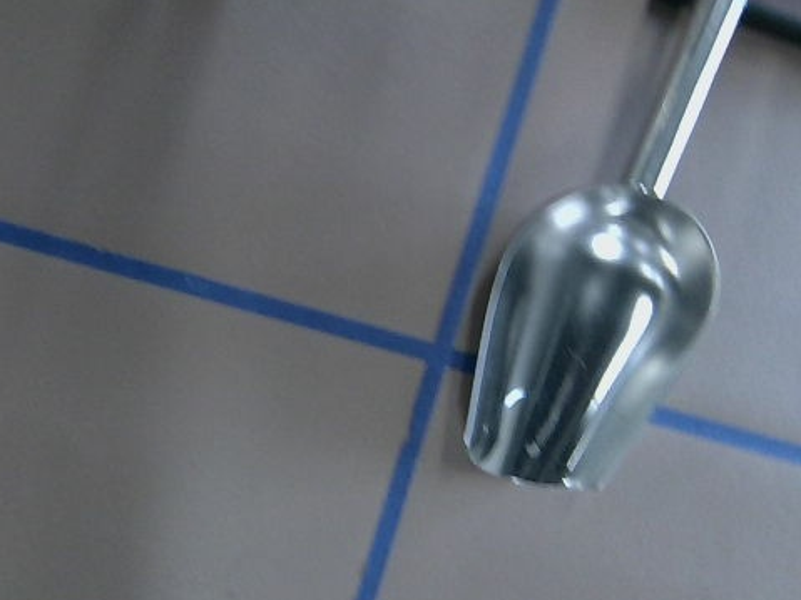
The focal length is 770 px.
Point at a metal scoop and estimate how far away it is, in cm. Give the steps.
Location: (592, 333)
Opposite edges: (562, 197), (718, 294)
Apparent size = √((718 − 562)² + (294 − 197)²) = 184 px
Real size ≈ 8.6 cm
Distance from the camera = focal length × real size ÷ apparent size = 770 × 8.6 ÷ 184 = 36.0 cm
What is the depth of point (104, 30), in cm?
36.8
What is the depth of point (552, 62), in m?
0.385
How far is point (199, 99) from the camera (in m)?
0.372
